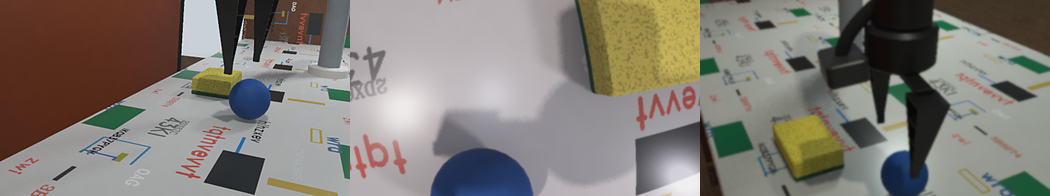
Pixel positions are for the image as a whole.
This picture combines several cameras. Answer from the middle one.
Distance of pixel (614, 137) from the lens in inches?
6.7 inches
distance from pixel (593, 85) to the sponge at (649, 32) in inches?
1.9 inches
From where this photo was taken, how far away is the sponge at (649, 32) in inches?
5.4 inches
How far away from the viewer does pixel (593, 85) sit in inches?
6.3 inches
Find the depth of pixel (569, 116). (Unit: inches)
6.5 inches
